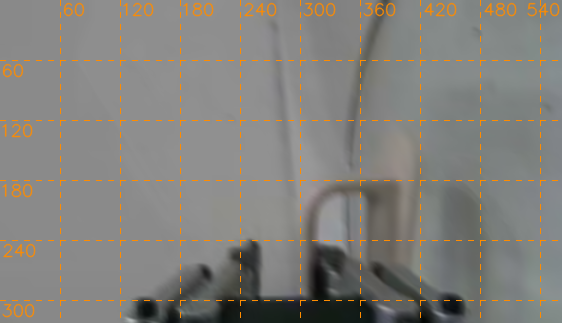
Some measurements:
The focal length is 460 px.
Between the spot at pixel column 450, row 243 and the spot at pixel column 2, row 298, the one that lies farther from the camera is the spot at pixel column 2, row 298.
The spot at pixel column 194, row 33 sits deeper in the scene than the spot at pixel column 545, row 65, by 40.0 cm.
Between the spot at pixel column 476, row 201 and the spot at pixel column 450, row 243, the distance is 4.2 cm.
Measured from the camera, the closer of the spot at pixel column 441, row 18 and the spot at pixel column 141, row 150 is the spot at pixel column 441, row 18.
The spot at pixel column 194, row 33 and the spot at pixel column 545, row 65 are 46.6 cm apart.
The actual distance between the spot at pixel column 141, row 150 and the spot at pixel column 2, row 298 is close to 27.4 cm.
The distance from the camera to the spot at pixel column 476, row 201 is 22.2 cm.
